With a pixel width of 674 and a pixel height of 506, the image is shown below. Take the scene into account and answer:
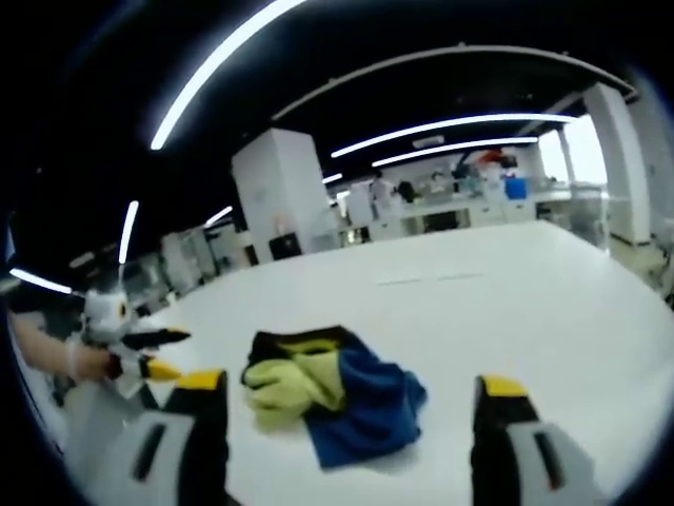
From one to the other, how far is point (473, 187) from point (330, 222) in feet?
15.424

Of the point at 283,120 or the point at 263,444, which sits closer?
the point at 263,444

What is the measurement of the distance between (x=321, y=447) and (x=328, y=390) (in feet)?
0.224

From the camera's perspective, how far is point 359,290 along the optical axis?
60.7 centimetres

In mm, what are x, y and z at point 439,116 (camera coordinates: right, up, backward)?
(2017, 3379, -3624)

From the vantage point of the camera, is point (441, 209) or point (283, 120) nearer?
point (441, 209)

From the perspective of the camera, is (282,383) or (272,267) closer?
(282,383)

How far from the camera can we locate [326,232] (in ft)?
9.657

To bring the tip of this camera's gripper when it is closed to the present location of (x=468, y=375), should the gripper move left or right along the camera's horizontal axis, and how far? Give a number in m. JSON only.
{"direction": "right", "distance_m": 0.136}

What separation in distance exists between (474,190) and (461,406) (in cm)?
651.0

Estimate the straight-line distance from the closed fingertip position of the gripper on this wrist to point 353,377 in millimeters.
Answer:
99

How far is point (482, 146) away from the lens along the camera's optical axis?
5.145m

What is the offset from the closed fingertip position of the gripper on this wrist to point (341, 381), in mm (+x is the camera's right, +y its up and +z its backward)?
(-17, -59, -85)

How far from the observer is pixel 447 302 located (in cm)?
40.8

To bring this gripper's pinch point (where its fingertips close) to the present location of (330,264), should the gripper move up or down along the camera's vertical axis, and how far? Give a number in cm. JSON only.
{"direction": "up", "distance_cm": 9.1}

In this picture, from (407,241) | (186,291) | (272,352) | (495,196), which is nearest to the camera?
(272,352)

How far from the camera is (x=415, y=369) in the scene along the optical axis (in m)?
0.265

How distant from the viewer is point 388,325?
0.394 meters

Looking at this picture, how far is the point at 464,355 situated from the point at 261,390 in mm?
268

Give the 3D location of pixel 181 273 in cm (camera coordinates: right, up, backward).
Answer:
(-439.8, -4.6, -469.4)

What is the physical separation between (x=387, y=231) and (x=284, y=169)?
5.432ft

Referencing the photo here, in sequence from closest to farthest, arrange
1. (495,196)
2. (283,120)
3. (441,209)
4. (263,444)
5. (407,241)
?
(263,444), (407,241), (495,196), (441,209), (283,120)

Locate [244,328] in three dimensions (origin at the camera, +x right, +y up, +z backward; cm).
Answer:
(-27.9, -15.5, -54.5)

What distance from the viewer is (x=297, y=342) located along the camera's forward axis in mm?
294

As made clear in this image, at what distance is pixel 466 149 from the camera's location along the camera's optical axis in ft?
17.778

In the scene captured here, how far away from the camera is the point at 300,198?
2.990 metres

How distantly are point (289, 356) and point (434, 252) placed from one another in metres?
0.642
